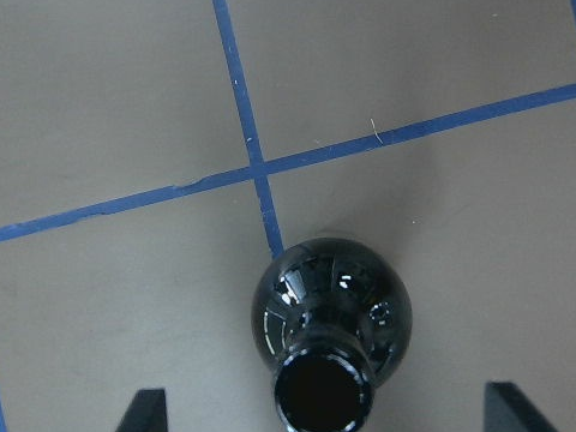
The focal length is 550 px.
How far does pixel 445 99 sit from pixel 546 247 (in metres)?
0.123

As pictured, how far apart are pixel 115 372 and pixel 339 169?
0.736ft

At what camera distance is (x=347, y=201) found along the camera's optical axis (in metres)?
0.395

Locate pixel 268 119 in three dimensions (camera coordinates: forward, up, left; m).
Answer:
(0.400, 0.070, 0.014)

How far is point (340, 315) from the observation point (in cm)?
21.1

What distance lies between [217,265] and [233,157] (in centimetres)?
8.0

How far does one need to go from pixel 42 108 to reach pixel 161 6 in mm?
120

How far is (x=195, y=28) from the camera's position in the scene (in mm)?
404

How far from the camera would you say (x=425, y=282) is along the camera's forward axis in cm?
39.0

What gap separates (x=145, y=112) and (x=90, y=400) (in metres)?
0.220

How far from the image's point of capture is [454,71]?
38.3 cm

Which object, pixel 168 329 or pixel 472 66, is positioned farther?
pixel 168 329

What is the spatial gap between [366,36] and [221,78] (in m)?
0.109

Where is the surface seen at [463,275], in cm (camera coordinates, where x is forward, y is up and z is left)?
(38.7, -4.1, -12.2)

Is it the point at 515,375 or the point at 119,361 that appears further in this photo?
the point at 119,361

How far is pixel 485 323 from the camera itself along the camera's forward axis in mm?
387

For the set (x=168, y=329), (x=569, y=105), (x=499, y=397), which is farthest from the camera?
(x=168, y=329)

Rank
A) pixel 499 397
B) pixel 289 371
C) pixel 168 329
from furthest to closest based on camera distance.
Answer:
1. pixel 168 329
2. pixel 289 371
3. pixel 499 397

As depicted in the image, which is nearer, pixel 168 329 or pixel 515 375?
pixel 515 375

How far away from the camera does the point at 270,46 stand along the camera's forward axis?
398 millimetres

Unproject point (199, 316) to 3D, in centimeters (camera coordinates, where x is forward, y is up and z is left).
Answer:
(41.0, -7.3, 6.5)

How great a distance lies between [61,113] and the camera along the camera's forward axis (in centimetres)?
41.8

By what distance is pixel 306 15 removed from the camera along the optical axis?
1.294 feet
